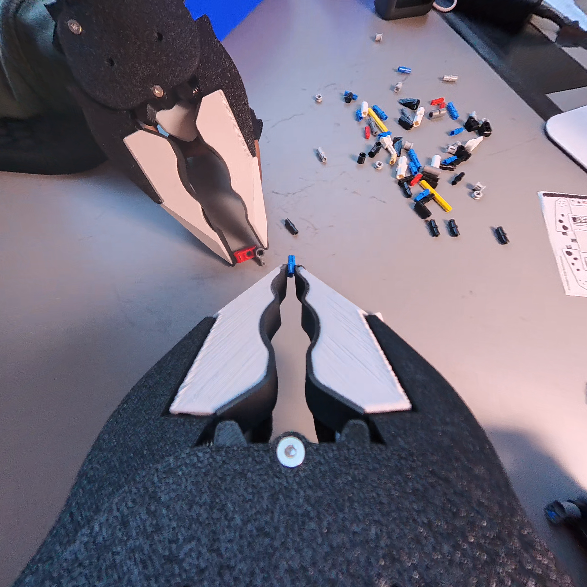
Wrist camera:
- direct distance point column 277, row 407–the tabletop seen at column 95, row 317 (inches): 6.0
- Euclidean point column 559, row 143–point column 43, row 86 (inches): 19.6
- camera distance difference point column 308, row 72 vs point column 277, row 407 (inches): 5.5
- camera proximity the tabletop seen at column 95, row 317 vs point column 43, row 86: tabletop seen at column 95, row 317
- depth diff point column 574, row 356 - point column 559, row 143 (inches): -3.1
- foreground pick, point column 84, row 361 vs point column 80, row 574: point column 80, row 574
